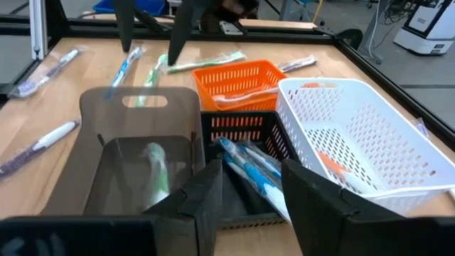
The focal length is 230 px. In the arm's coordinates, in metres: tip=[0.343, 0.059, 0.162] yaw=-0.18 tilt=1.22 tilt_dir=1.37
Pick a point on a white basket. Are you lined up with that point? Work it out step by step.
White basket: pixel (355, 135)
Going straight down, the gripper lands: below the picture
Error right in the picture ~ 0.199 m
Error up in the picture ~ 0.197 m
Picture right, in the arm's axes = (cos(yaw), sin(yaw)) = (cos(-0.18), sin(-0.18)) = (0.984, -0.179)
Picture up, in the arm's axes = (-sin(yaw), cos(yaw)) = (0.179, 0.984)
Move = error right * picture right + error up * picture up = 0.199 * (0.984, -0.179) + 0.197 * (0.179, 0.984) = (0.231, 0.158) m
New position = tip + move = (0.343, 0.059) + (0.231, 0.158) = (0.574, 0.217) m
Length of the move = sqrt(0.231**2 + 0.158**2) = 0.280 m
Lined up (within 0.02 m)? 0.280 >= 0.02, so no
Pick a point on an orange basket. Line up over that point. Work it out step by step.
Orange basket: pixel (238, 81)
Going straight down, the gripper lands: below the picture
Error right in the picture ~ 0.015 m
Error up in the picture ~ 0.315 m
Picture right, in the arm's axes = (cos(yaw), sin(yaw)) = (cos(-0.18), sin(-0.18)) = (0.984, -0.179)
Picture up, in the arm's axes = (-sin(yaw), cos(yaw)) = (0.179, 0.984)
Move = error right * picture right + error up * picture up = 0.015 * (0.984, -0.179) + 0.315 * (0.179, 0.984) = (0.071, 0.307) m
New position = tip + move = (0.343, 0.059) + (0.071, 0.307) = (0.414, 0.366) m
Length of the move = sqrt(0.071**2 + 0.307**2) = 0.315 m
Lined up before moving (within 0.02 m)? 0.315 >= 0.02, so no
